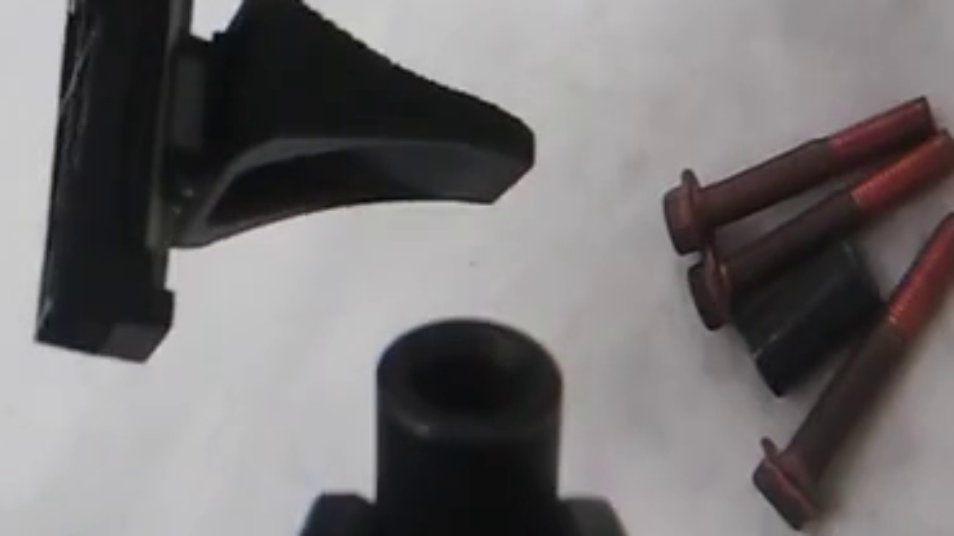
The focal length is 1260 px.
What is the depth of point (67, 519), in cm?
42.6
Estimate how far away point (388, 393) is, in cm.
10.3
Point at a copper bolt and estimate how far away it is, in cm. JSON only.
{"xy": [693, 209], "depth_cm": 32.1}
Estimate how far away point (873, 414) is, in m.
0.299
